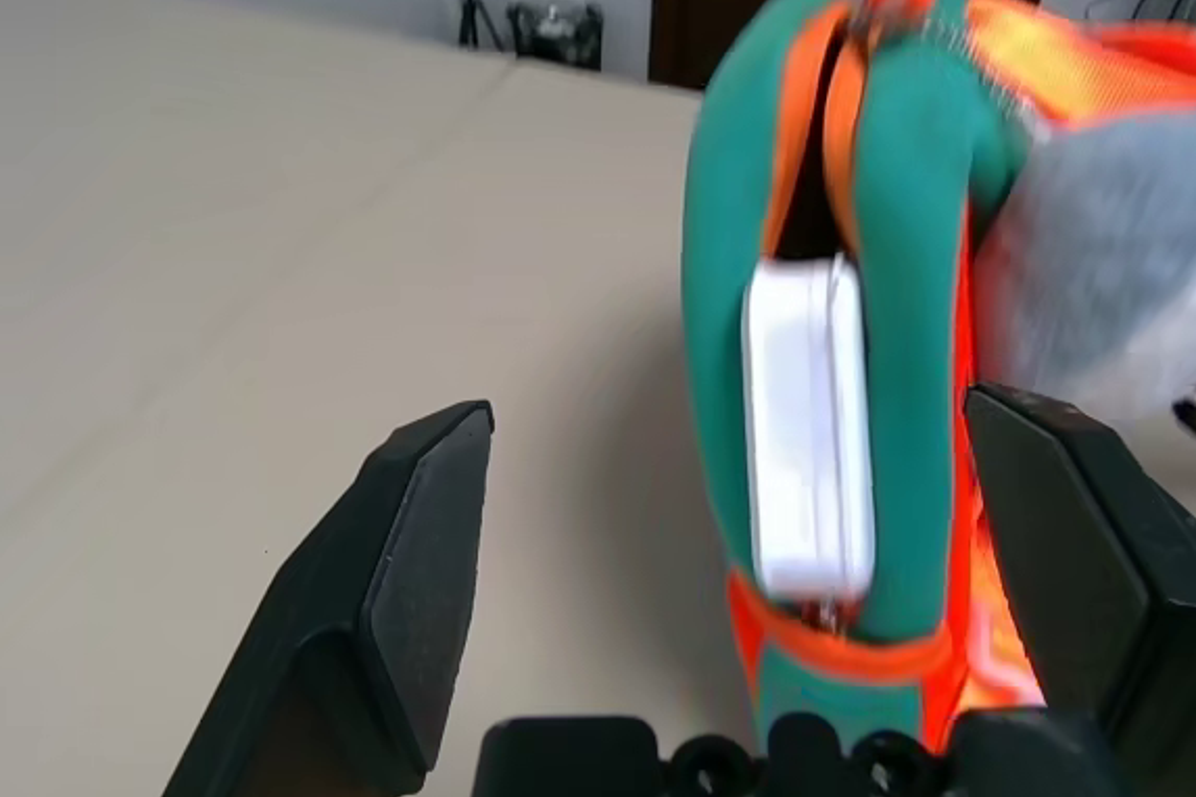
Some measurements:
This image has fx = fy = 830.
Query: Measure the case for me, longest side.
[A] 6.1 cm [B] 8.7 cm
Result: B
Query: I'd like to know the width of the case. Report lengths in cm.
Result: 3.0 cm
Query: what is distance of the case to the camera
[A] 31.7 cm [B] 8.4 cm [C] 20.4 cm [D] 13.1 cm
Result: C
